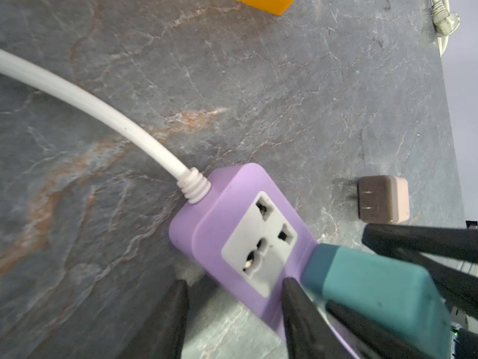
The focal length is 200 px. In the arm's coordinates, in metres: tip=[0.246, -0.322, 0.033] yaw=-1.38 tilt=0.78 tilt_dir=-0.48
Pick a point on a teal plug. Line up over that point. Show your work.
Teal plug: at (387, 288)
Spot straight below the gripper: (229, 293)
Offset right in the picture ≈ 0.041 m
Offset up in the picture ≈ 0.009 m
Picture right, in the arm's axes = (cos(yaw), sin(yaw)) = (cos(-1.38), sin(-1.38)) = (0.190, -0.982)
Picture up, in the arm's axes = (-sin(yaw), cos(yaw)) = (0.982, 0.190)
Move = offset right × picture right + offset up × picture up = 0.041 × (0.190, -0.982) + 0.009 × (0.982, 0.190) = (0.017, -0.039) m
Goal = tip + move = (0.246, -0.322) + (0.017, -0.039) = (0.263, -0.361) m
Length of the move = √(0.017² + (-0.039)²) = 0.043 m
Lined up already (within 0.02 m)? 0.043 ≥ 0.02, so no
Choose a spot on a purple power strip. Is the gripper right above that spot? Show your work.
Purple power strip: at (204, 223)
Spot straight below the gripper: (229, 293)
Offset right in the picture ≈ -0.017 m
Offset up in the picture ≈ 0.032 m
Picture right, in the arm's axes = (cos(yaw), sin(yaw)) = (cos(-1.38), sin(-1.38)) = (0.190, -0.982)
Picture up, in the arm's axes = (-sin(yaw), cos(yaw)) = (0.982, 0.190)
Move = offset right × picture right + offset up × picture up = -0.017 × (0.190, -0.982) + 0.032 × (0.982, 0.190) = (0.028, 0.023) m
Goal = tip + move = (0.246, -0.322) + (0.028, 0.023) = (0.274, -0.299) m
Length of the move = √(0.028² + 0.023²) = 0.036 m
Lined up (within 0.02 m)? 0.036 ≥ 0.02, so no
